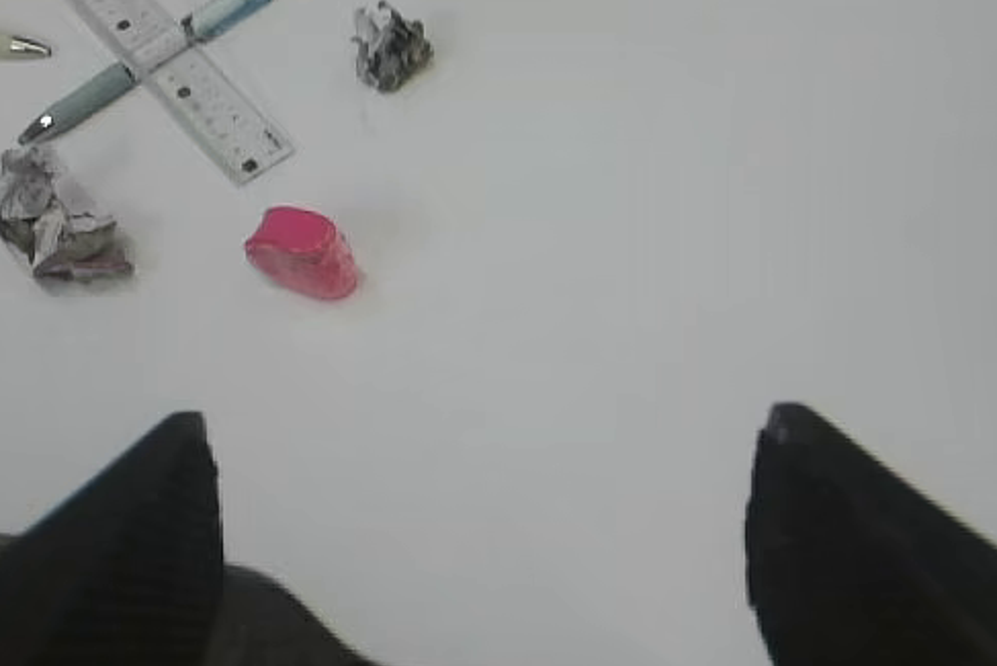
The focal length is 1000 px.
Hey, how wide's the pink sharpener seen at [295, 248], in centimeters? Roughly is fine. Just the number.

4

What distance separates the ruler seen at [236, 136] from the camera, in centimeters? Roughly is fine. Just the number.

43

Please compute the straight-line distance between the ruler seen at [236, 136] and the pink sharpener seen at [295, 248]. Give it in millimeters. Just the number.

97

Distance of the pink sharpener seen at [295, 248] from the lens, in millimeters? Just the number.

358

